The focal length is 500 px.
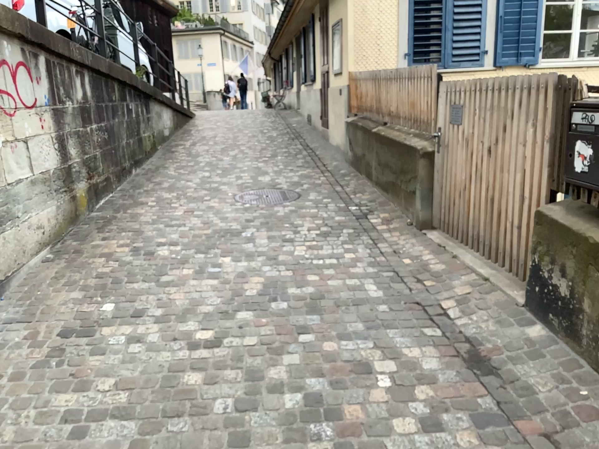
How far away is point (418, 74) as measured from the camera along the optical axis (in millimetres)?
4379

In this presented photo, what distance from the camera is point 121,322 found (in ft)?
9.24

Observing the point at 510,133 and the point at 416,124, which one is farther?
the point at 416,124

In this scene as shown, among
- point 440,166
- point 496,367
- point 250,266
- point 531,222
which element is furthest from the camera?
point 440,166

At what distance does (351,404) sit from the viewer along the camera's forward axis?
2.15 meters

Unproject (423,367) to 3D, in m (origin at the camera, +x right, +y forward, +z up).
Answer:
(0.62, 2.42, -0.69)

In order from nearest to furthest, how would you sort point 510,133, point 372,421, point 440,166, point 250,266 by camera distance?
point 372,421
point 510,133
point 250,266
point 440,166

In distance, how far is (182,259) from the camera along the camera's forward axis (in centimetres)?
376

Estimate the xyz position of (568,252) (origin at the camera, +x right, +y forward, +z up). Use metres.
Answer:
(1.29, 2.37, -0.13)

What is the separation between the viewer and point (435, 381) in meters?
2.31

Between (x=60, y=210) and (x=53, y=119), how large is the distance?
2.47ft

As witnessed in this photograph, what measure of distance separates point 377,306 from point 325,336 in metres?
0.50

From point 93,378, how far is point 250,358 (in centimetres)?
73

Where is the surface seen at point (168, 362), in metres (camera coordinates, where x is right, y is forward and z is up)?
(-0.61, 2.44, -0.67)

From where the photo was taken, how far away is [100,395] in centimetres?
220

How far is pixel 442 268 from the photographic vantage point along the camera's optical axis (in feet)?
11.6

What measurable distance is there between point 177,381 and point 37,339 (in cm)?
89

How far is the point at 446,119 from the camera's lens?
3.87 metres

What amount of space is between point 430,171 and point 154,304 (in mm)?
2410

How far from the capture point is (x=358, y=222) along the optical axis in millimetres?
4688

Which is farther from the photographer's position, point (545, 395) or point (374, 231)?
point (374, 231)

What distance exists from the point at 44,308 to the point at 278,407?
65.9 inches

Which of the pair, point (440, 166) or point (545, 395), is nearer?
point (545, 395)
